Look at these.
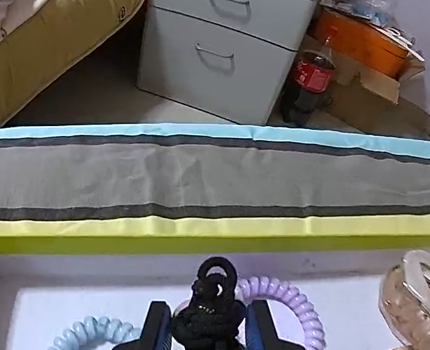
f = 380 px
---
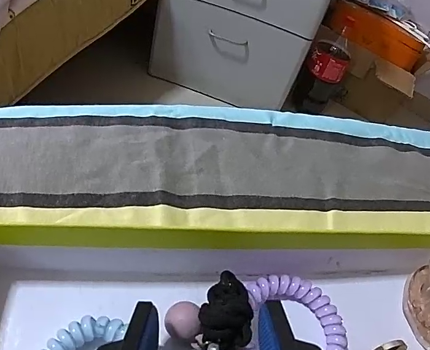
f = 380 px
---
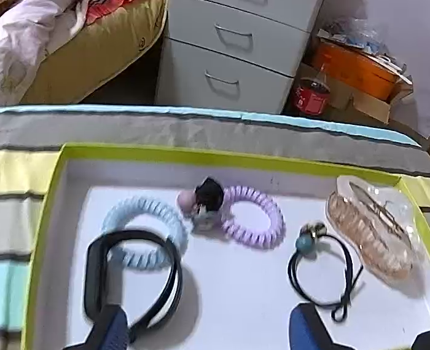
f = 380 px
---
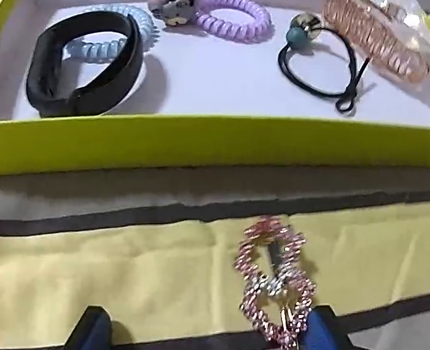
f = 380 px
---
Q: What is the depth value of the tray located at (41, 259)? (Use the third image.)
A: 0.186 meters
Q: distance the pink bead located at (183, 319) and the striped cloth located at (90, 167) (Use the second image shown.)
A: 0.090 meters
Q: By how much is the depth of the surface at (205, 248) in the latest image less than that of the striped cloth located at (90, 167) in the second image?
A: 0.039 meters
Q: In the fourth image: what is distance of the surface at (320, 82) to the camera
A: 0.202 meters
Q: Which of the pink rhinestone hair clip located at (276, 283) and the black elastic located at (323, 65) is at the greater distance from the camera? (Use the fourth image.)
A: The black elastic
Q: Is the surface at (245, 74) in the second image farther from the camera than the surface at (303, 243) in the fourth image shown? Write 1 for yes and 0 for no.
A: 1
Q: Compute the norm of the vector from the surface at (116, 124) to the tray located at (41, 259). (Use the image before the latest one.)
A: 0.159 meters
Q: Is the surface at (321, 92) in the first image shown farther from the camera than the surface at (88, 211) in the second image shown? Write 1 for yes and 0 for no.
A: 1
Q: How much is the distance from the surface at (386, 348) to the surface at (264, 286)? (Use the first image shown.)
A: 0.077 meters
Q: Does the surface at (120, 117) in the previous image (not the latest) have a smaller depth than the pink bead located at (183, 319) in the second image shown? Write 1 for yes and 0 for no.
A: 0
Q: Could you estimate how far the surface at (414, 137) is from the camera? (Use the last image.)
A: 0.153 meters
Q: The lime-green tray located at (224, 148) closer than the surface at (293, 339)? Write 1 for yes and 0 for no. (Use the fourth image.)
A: 0
